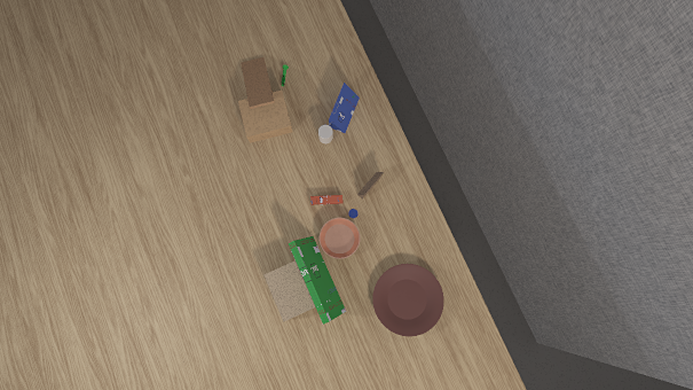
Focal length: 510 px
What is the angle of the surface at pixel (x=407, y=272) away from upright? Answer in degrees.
approximately 60°
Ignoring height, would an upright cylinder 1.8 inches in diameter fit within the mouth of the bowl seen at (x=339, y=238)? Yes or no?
yes
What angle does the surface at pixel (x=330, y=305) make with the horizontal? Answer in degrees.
approximately 62°
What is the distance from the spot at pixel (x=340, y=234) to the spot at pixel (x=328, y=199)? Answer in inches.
approximately 3.2 inches
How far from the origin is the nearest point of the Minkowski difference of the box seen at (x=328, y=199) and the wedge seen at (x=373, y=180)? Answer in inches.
approximately 1.3 inches
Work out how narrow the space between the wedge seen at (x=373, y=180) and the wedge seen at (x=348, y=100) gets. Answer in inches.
approximately 4.4 inches
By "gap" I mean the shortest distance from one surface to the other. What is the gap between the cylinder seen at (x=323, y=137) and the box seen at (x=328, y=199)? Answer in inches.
approximately 4.7 inches
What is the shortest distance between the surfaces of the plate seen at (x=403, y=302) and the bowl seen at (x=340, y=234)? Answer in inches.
approximately 2.9 inches
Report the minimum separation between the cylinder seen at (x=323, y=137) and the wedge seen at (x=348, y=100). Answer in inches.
approximately 0.3 inches
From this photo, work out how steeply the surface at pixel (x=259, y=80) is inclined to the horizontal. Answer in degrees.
approximately 24°
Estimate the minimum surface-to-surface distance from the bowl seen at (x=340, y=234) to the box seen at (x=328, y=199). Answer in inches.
approximately 1.3 inches
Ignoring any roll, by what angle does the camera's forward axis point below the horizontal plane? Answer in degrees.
approximately 80°
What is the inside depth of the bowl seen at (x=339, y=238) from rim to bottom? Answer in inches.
approximately 0.8 inches
